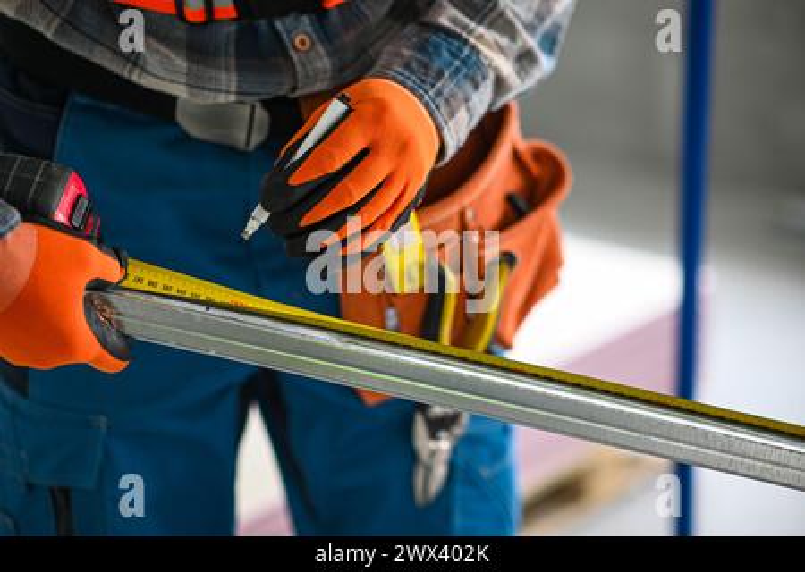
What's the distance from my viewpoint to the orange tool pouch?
approx. 1.81 metres
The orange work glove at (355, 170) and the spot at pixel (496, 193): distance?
approx. 0.31 metres
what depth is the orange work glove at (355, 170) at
approx. 1.55 metres
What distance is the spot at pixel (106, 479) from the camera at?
approx. 1.79 metres
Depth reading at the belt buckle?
approx. 1.67 metres
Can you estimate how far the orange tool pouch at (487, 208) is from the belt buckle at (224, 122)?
approx. 0.27 metres
